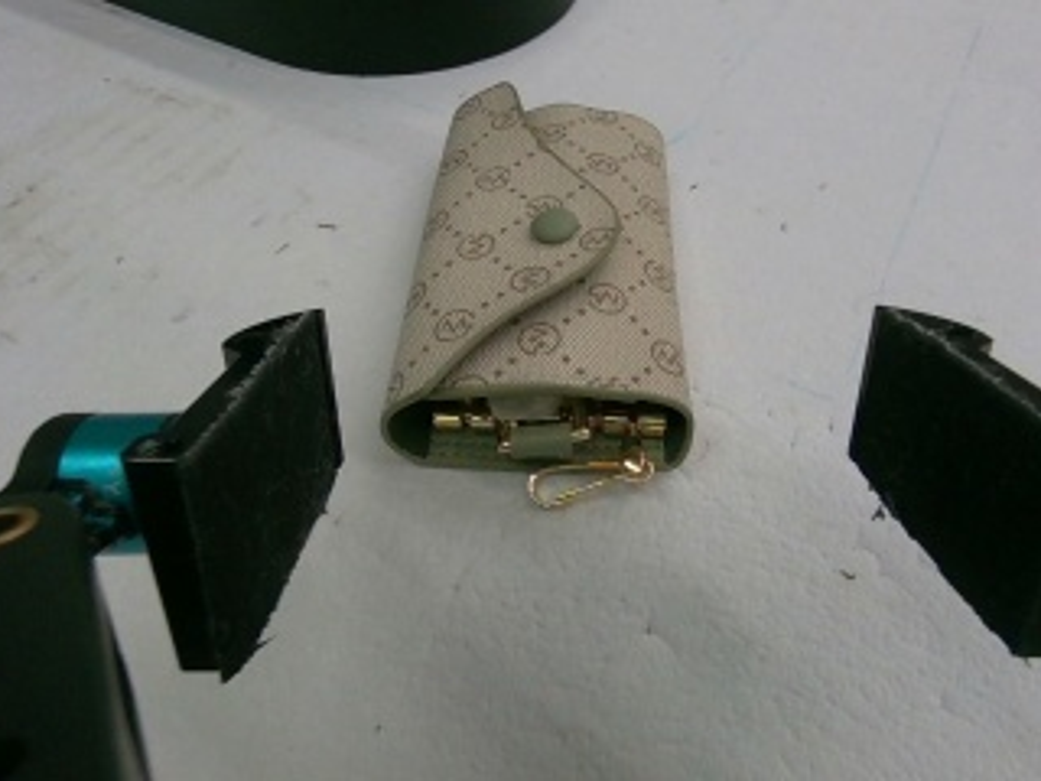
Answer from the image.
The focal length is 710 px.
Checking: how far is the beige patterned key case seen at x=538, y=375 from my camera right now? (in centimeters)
I'd say 13.6 cm.
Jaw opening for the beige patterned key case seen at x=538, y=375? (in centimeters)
The beige patterned key case seen at x=538, y=375: about 5.7 cm.
